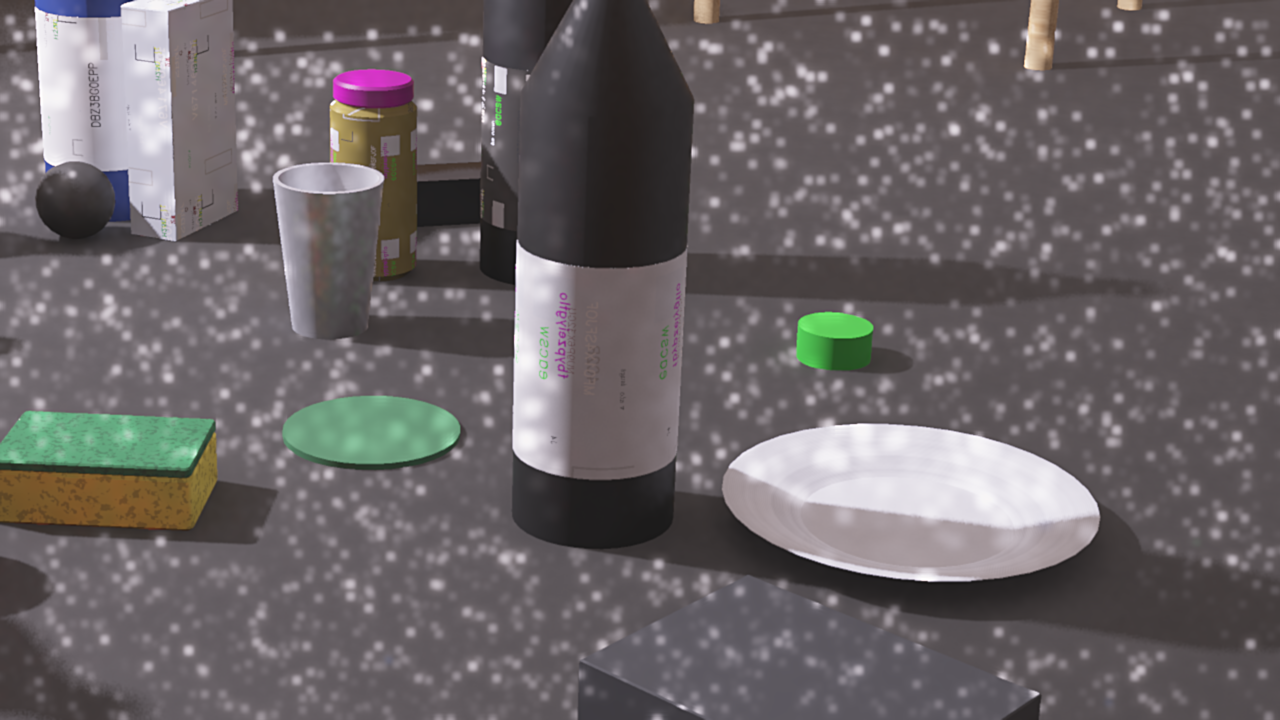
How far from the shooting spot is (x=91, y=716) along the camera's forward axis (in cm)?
95.7

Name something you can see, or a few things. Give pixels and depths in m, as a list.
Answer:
- cup (329, 245): 1.383 m
- sponge (107, 470): 1.123 m

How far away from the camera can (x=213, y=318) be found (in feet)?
4.73

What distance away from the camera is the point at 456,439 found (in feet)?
4.12

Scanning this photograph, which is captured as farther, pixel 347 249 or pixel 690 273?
pixel 690 273

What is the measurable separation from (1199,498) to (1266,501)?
0.125 ft

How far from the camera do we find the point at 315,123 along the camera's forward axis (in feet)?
6.31

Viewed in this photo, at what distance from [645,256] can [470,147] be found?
809 millimetres

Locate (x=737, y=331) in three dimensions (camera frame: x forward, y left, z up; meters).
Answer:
(1.459, -0.066, 0.019)

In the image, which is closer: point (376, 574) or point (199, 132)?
point (376, 574)

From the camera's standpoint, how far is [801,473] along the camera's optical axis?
1.22 meters

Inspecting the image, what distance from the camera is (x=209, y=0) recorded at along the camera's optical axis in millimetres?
1580

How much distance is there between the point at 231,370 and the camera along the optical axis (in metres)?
1.35

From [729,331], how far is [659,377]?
347mm

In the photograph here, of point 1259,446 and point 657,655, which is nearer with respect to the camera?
point 657,655

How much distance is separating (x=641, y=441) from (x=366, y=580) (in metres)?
0.16

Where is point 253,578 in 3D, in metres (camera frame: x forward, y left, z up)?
(1.088, 0.194, -0.110)

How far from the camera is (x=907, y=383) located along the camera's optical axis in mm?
1380
